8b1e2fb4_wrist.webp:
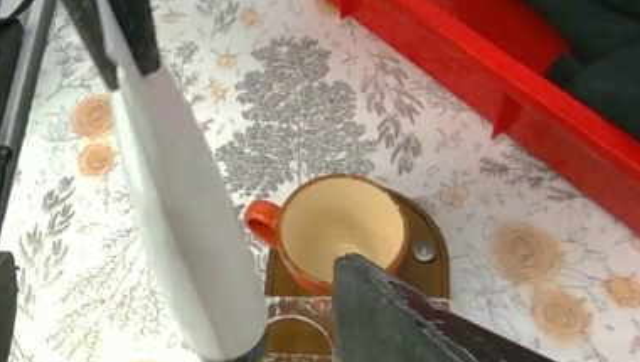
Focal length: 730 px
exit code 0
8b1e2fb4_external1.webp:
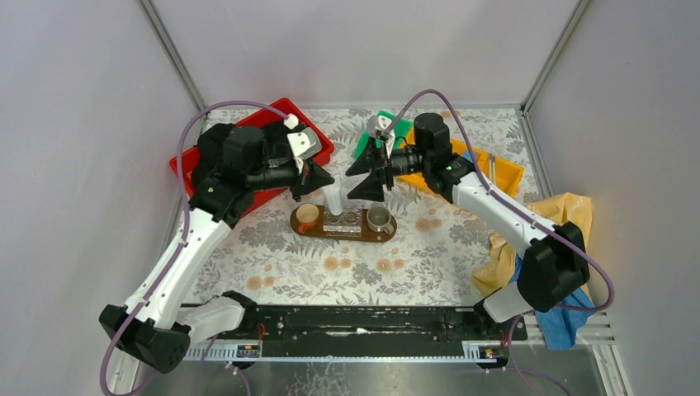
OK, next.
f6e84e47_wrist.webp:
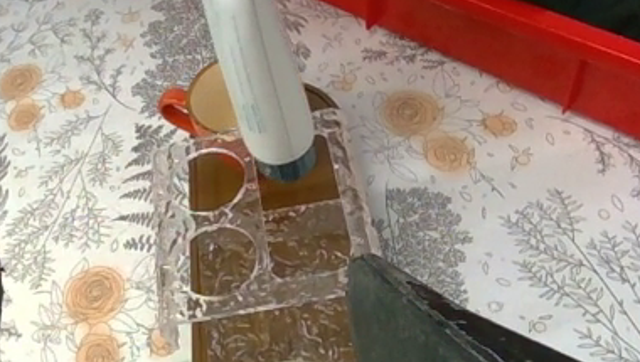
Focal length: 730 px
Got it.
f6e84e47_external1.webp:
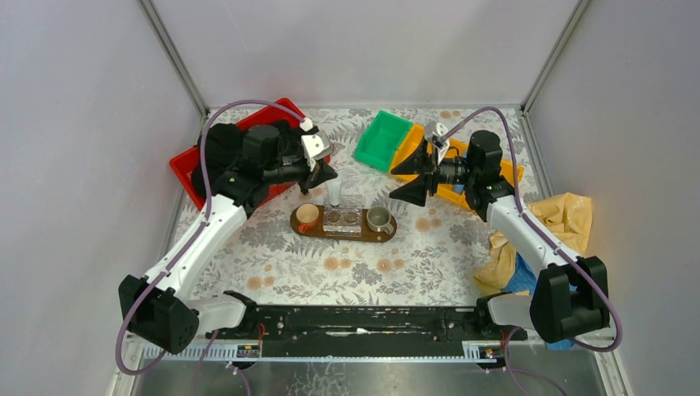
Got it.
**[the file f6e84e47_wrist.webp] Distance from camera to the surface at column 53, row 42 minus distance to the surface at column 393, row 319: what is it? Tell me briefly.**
45.2 cm.

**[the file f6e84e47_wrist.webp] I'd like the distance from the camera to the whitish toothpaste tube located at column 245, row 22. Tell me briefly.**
Maybe 24.9 cm.

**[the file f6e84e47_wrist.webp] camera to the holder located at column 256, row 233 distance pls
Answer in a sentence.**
That's 33.1 cm.

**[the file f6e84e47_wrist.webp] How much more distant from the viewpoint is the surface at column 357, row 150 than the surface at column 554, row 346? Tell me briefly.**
Around 8.2 cm, I think.

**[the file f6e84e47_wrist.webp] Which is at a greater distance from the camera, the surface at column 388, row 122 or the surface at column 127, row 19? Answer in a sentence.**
The more distant is the surface at column 127, row 19.

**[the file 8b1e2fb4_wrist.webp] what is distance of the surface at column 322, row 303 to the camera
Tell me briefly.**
Close to 32.3 cm.

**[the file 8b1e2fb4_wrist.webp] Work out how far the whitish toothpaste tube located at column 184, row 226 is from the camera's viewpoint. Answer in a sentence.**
The depth is 16.7 cm.

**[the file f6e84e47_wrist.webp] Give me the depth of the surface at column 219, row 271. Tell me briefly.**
Estimated at 32.0 cm.

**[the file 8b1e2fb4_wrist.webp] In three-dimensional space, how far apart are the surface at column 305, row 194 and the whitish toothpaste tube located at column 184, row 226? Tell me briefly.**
About 22.0 cm, straight-line.

